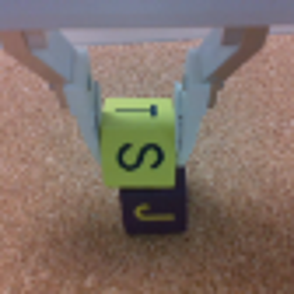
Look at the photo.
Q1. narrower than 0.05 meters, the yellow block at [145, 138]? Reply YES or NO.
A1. YES

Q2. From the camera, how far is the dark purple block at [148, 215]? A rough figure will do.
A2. 0.20 meters

